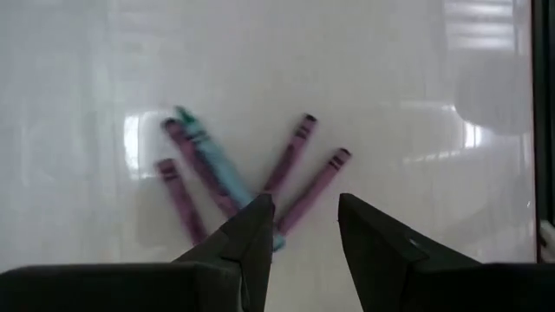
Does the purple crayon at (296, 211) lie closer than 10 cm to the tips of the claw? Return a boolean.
True
